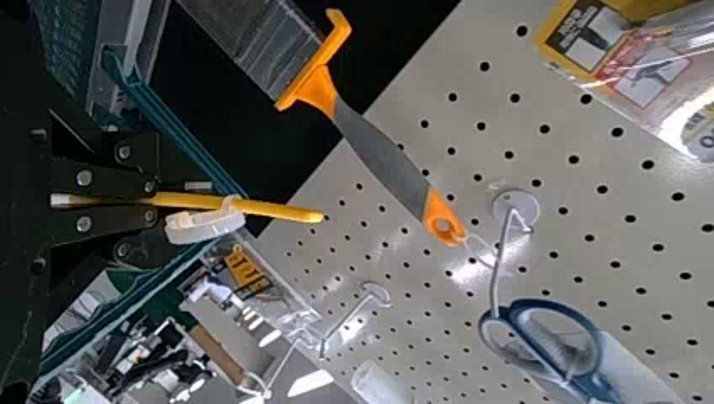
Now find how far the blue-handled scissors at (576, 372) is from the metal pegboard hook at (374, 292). 208 mm
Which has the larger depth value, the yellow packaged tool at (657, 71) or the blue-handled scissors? the blue-handled scissors
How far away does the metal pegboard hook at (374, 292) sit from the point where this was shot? 393 mm
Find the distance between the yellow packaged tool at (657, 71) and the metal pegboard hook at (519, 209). 146 mm
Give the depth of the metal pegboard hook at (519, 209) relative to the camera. 275 mm
